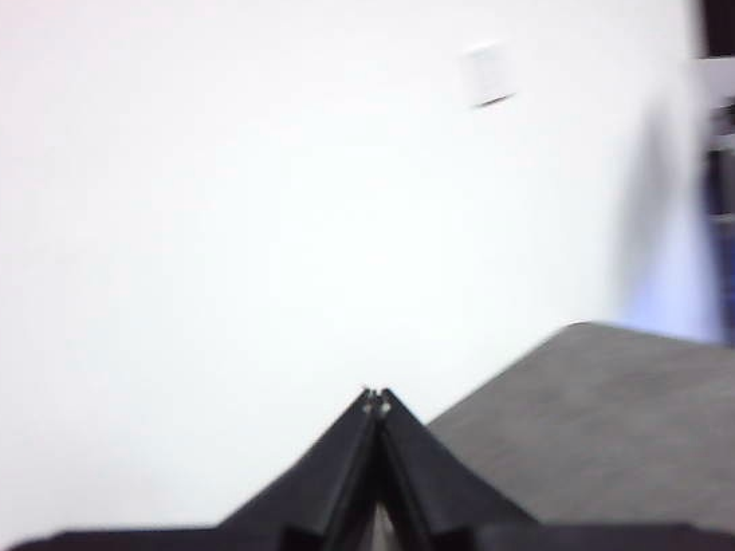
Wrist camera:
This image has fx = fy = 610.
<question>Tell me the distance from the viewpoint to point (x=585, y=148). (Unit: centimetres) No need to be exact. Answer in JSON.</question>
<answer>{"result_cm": 120}</answer>
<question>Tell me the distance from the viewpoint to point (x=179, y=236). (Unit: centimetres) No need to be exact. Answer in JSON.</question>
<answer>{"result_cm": 74}</answer>
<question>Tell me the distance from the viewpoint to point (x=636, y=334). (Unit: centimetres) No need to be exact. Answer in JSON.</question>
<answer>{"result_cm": 114}</answer>
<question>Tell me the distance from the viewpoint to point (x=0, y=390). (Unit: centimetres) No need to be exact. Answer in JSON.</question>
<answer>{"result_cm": 65}</answer>
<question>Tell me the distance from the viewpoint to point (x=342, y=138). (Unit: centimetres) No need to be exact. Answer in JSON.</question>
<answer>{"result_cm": 85}</answer>
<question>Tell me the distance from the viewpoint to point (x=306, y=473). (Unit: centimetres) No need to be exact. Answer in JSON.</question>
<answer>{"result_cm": 10}</answer>
